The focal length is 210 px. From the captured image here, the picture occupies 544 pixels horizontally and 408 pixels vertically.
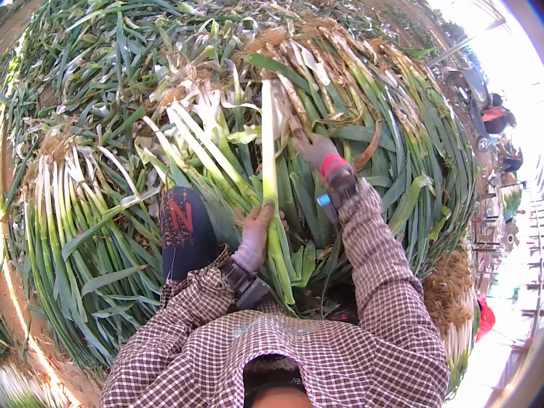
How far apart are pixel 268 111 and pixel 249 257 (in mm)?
358

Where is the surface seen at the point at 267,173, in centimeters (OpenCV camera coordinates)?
(-1.0, -6.5, 44.7)

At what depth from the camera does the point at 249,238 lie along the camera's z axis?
1.268 feet

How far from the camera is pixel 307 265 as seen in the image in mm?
483

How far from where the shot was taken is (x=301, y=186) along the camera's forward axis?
1.840 feet

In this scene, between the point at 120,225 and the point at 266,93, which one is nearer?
the point at 266,93

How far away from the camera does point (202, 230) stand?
0.37m

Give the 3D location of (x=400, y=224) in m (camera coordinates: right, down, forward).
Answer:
(0.357, 0.055, 0.499)

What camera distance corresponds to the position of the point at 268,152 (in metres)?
0.46

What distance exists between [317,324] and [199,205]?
301mm

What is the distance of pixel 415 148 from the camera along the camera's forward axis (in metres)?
0.51

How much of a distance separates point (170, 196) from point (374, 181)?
46.2 centimetres

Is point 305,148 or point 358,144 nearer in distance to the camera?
point 305,148

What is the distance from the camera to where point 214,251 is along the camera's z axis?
1.295ft

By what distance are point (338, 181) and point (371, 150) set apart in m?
0.18

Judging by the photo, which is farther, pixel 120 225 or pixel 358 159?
pixel 120 225

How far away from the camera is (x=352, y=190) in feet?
1.21

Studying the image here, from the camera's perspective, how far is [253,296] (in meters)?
0.36

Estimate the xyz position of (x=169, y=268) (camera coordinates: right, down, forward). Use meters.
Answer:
(-0.185, 0.118, 0.334)

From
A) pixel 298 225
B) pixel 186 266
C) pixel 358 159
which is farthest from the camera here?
pixel 298 225

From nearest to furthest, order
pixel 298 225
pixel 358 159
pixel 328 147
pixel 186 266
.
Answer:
1. pixel 186 266
2. pixel 328 147
3. pixel 358 159
4. pixel 298 225

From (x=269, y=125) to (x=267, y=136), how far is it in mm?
34

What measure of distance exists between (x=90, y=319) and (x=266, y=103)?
0.98 meters
